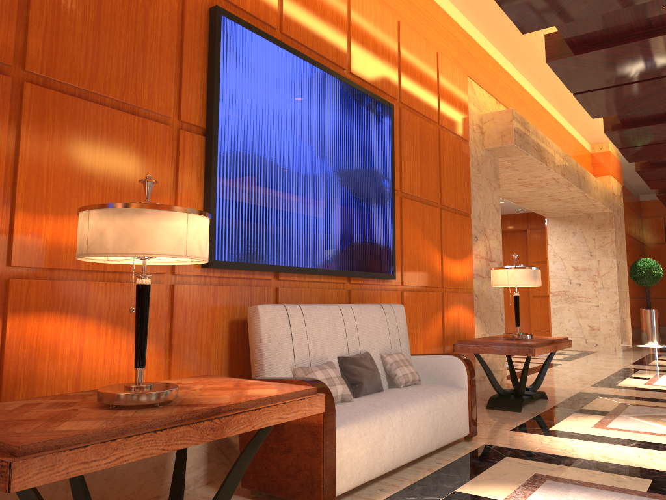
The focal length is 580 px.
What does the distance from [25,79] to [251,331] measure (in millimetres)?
1574

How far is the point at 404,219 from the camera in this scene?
494 cm

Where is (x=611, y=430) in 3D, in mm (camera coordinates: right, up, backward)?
(2097, -1530, -4346)

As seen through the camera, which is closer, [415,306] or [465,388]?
[465,388]

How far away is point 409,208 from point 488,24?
9.99 ft

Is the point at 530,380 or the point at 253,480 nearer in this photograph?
the point at 253,480

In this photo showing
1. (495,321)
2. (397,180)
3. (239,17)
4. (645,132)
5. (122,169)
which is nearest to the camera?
(122,169)

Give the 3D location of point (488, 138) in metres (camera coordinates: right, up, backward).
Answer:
(1.82, 1.04, -6.76)

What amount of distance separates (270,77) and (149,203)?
1835 mm

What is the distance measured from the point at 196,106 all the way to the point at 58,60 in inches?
30.1

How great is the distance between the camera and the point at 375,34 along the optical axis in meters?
4.75

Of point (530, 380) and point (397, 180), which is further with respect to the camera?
point (530, 380)

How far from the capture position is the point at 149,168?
2.81 meters

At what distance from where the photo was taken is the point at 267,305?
3.10m

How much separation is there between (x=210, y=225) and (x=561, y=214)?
10.3 metres

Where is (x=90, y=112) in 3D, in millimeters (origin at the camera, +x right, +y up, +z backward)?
(-1083, 509, -2576)

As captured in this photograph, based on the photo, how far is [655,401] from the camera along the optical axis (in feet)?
18.4

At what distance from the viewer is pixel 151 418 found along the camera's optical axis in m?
1.75

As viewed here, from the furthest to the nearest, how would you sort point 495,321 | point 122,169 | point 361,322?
point 495,321
point 361,322
point 122,169

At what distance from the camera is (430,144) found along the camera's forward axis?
17.9ft

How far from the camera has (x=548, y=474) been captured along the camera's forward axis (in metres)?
3.23

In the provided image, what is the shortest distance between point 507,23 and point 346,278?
4.24 m

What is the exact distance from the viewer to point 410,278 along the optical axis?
16.2 ft
